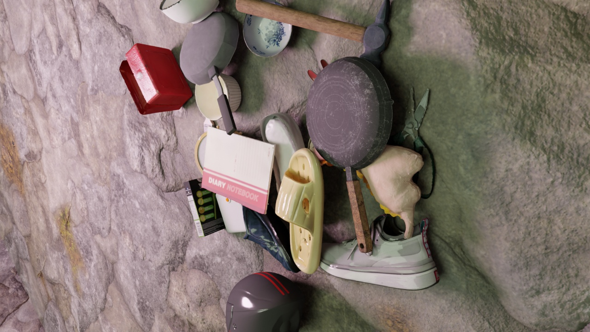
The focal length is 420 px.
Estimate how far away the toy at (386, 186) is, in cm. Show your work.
Edges: (406, 147), (406, 238)
Real span parallel to the image plane ≈ 17.1 cm
Span in pixels = 238 − 147 = 91 px
Depth = focal length × real span / span in pixels = 420 × 17.1 / 91 = 78.9 cm
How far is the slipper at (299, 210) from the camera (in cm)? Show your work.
Edges: (302, 148), (302, 271)
Real span parallel to the image plane ≈ 24.0 cm
Span in pixels = 271 − 148 = 123 px
Depth = focal length × real span / span in pixels = 420 × 24.0 / 123 = 82.0 cm
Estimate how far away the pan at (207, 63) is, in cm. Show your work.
Edges: (231, 17), (227, 134)
Real span parallel to the image plane ≈ 25.5 cm
Span in pixels = √((231 − 227)² + (134 − 17)²) = 117 px
Depth = focal length × real span / span in pixels = 420 × 25.5 / 117 = 91.5 cm
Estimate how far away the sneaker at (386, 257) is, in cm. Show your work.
Edges: (319, 264), (439, 277)
Real span parallel to the image plane ≈ 23.2 cm
Span in pixels = √((439 − 319)² + (277 − 264)²) = 121 px
Depth = focal length × real span / span in pixels = 420 × 23.2 / 121 = 80.5 cm
